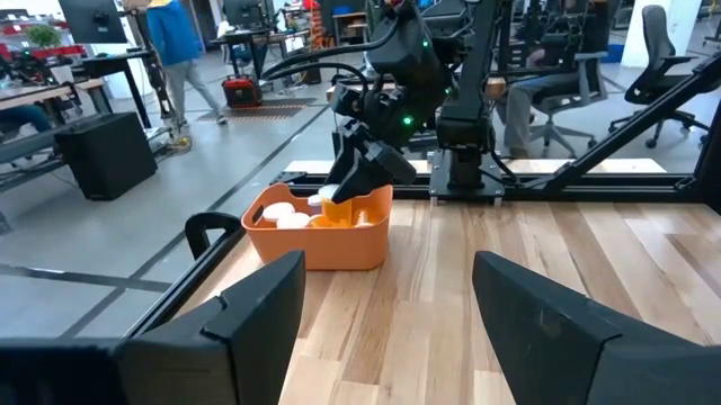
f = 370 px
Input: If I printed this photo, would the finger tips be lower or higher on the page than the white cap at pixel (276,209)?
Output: In the photo, the finger tips appear lower than the white cap at pixel (276,209).
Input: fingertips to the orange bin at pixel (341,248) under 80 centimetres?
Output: Yes.
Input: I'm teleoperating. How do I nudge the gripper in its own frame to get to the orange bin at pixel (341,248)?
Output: It's 1.5 inches left, 6.2 inches down and 12.9 inches forward in the gripper's frame.
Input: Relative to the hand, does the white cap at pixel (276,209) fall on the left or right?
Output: Left, I think.
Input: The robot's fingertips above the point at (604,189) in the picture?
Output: No.
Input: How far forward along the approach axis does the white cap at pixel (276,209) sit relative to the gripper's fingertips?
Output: 15.6 inches or so.
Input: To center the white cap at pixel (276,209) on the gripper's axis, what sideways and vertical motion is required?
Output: The alignment correction needed for the white cap at pixel (276,209) in the gripper's frame is 5.4 inches left and 5.1 inches down.
